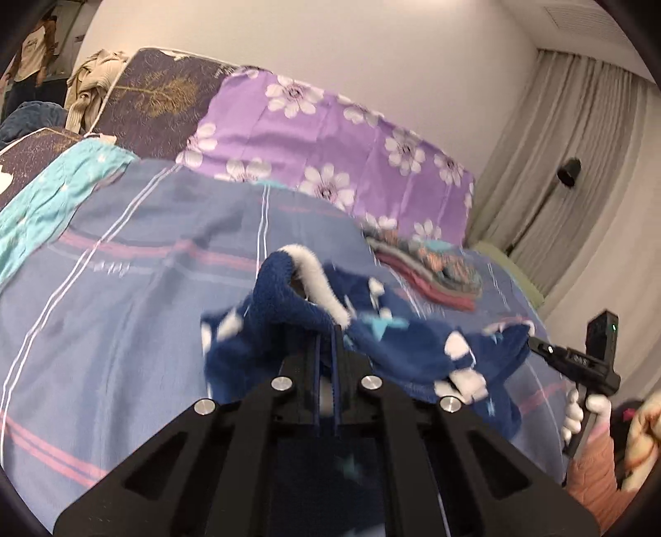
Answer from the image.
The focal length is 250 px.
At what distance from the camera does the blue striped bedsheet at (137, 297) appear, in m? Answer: Maybe 0.235 metres.
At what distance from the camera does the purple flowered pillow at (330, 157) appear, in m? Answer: Maybe 0.981 metres.
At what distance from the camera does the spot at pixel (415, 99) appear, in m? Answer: Maybe 1.054 metres.
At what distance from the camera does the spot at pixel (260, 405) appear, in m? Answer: Maybe 0.064 metres.
